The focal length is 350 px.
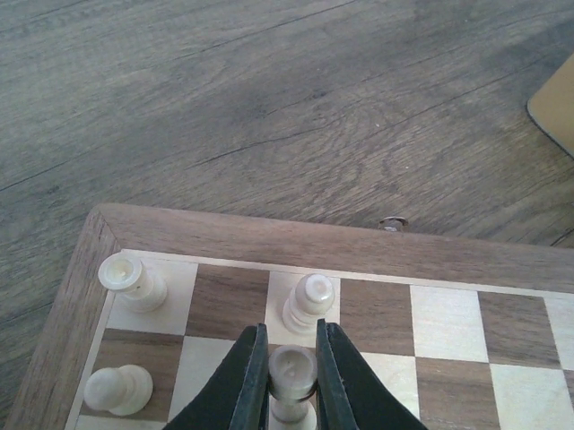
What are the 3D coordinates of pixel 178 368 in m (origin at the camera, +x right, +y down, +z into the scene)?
(-0.042, 0.057, 0.131)

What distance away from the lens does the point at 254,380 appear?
63 mm

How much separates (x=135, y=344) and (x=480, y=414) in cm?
13.4

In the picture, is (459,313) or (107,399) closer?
(107,399)

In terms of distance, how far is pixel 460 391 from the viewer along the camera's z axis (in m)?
0.14

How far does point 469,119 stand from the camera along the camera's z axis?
23.5 centimetres

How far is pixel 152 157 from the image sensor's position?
203mm

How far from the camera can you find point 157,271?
0.15m

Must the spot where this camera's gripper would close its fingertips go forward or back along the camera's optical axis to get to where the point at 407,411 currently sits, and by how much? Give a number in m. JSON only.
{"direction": "back", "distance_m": 0.042}

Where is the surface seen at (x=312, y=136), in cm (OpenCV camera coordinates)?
(1.4, -5.1, 21.8)

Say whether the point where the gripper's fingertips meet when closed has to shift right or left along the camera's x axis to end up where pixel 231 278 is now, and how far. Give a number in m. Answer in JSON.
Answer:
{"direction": "left", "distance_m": 0.025}

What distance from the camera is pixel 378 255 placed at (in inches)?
6.25

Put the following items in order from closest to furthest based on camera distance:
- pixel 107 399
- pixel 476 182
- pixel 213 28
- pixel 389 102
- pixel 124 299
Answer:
pixel 107 399
pixel 124 299
pixel 476 182
pixel 389 102
pixel 213 28

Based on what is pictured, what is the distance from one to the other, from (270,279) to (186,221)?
0.05 metres

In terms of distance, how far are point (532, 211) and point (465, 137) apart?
0.200 feet

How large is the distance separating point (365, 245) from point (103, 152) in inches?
6.15

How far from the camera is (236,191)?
0.20 metres

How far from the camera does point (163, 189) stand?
194 mm

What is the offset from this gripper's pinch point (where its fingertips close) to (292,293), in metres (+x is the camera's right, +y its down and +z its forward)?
(0.000, -0.009, 0.027)

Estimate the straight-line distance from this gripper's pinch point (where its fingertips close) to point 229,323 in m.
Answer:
0.05

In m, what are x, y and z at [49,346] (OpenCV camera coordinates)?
(-0.091, 0.048, 0.131)

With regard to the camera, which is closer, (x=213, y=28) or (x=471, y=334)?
(x=471, y=334)

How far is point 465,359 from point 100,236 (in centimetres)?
16.2

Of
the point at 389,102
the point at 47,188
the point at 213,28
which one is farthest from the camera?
the point at 213,28

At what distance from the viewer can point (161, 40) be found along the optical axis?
248 millimetres

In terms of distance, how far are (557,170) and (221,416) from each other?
0.832 feet

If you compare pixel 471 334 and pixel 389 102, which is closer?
pixel 471 334
